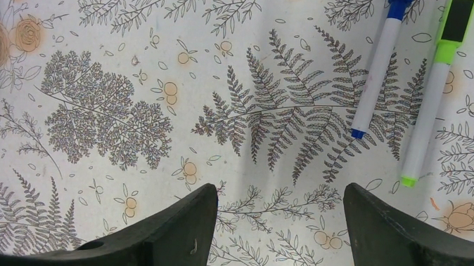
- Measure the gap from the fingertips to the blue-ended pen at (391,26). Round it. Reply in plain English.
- The blue-ended pen at (391,26) lies roughly 11 centimetres from the fingertips.
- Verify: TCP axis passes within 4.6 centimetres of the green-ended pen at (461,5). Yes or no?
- no
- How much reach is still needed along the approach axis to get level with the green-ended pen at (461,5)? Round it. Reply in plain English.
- Along the gripper's pointing direction, the green-ended pen at (461,5) lies ahead of the fingertips by 8 centimetres.
